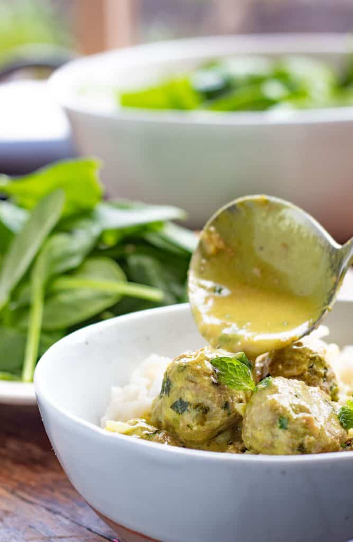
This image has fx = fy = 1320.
From the lens, the meatball @ column 291, row 419 is about 19 inches away.
The range from the camera to the green herb garnish @ column 234, row 371 is 20 inches.
Between point column 287, row 342 and point column 27, row 325, the one more in the foreground is point column 287, row 342.
The distance separating the meatball @ column 291, row 419 and the spinach stem @ column 109, row 288 is roughly 10 inches.
Along the camera's viewing axis, the spinach stem @ column 109, row 288 is 28 inches out.
Point column 250, row 122 has a depth from the camera of 32 inches.
In the real scene, point column 15, row 309 and the green herb garnish @ column 234, row 371 are separated by 9 inches, point to point.
The distance separating point column 27, row 325 and point column 250, row 122 is roughly 8 inches.
